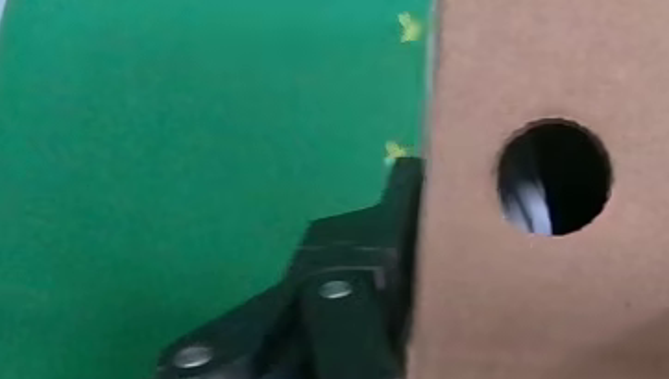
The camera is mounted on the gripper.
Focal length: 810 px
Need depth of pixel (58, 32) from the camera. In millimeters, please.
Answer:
Depth: 387 millimeters.
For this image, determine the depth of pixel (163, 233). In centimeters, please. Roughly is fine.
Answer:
About 38 centimeters from the camera.
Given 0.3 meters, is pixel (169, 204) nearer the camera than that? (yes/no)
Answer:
No
